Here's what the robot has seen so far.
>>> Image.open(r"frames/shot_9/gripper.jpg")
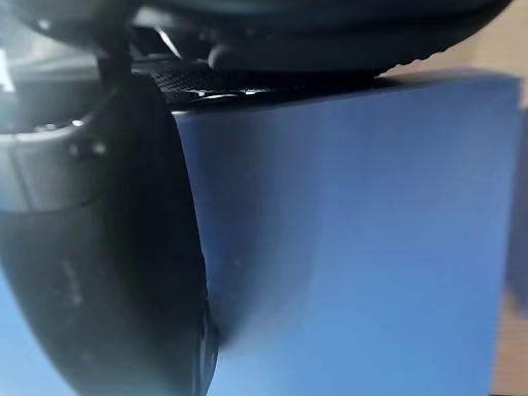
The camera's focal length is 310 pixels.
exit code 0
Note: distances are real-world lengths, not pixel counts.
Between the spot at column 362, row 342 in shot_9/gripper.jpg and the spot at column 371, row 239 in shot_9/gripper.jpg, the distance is 0.05 meters.
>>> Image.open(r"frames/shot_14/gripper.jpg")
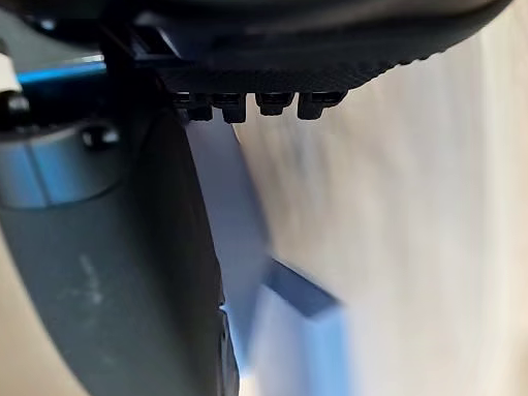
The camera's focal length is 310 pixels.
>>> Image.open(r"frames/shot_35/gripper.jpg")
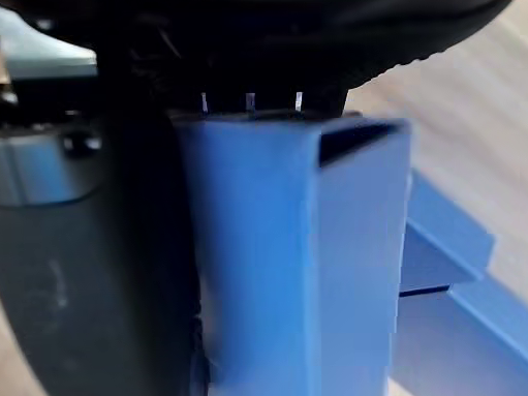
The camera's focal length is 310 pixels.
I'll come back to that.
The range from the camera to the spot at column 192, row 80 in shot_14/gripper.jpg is 0.07 meters.
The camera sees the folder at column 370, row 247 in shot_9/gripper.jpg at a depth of 0.11 meters.
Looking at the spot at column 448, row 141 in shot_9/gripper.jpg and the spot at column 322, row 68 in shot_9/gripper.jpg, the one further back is the spot at column 448, row 141 in shot_9/gripper.jpg.
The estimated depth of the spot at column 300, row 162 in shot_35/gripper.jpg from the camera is 0.06 meters.
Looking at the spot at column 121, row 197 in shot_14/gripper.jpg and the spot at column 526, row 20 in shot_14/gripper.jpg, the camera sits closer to the spot at column 121, row 197 in shot_14/gripper.jpg.
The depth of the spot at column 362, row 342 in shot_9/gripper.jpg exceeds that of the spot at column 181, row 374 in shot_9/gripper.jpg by 0.06 meters.
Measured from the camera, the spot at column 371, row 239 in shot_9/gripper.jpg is 0.11 meters away.
